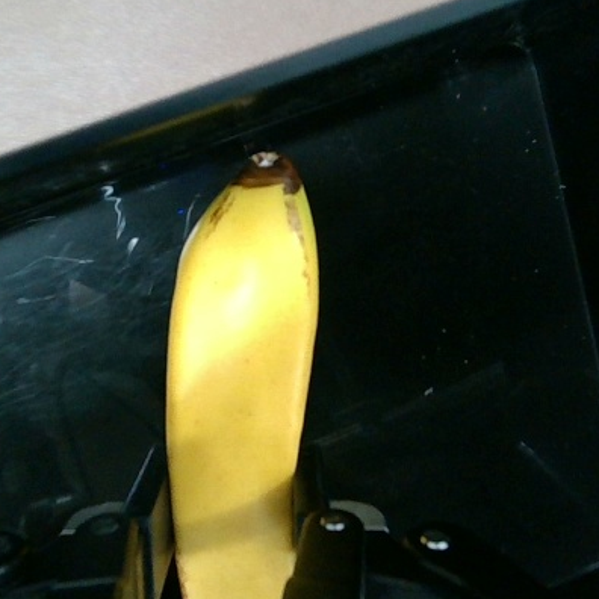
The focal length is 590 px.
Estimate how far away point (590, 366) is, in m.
0.23
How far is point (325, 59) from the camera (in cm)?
11.8
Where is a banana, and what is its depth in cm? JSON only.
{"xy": [241, 386], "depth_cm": 12.7}
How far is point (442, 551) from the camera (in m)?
0.10
